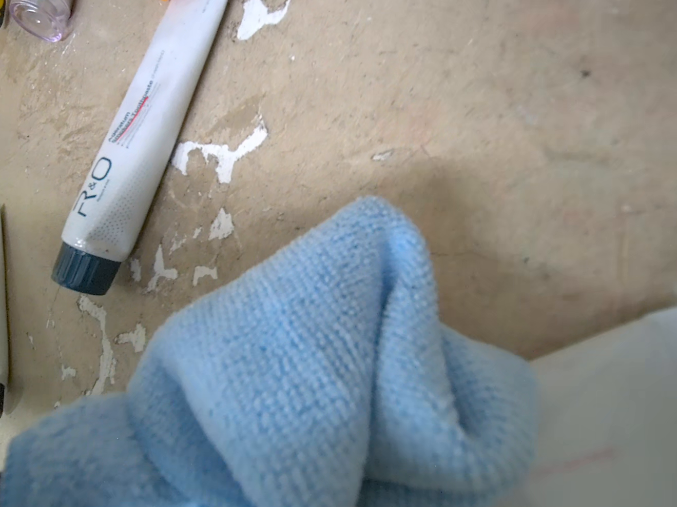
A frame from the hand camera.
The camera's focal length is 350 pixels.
Report the depth value at the spot at <537, 472>. -> Its depth is about 99 mm.
How much extra depth does the spot at <237, 144> have over the spot at <157, 342>? -> About 81 mm.
Check whether the distance from the camera to the spot at <228, 29> is below 110 mm. (Y/N) -> N
